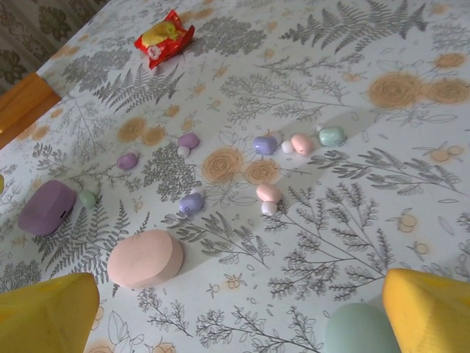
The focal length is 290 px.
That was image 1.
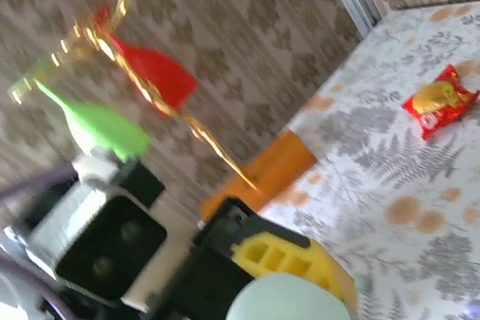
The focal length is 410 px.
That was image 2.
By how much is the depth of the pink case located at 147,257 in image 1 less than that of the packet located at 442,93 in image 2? 306 mm.
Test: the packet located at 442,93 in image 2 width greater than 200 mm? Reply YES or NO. NO.
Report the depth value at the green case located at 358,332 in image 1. Approx. 153 mm.
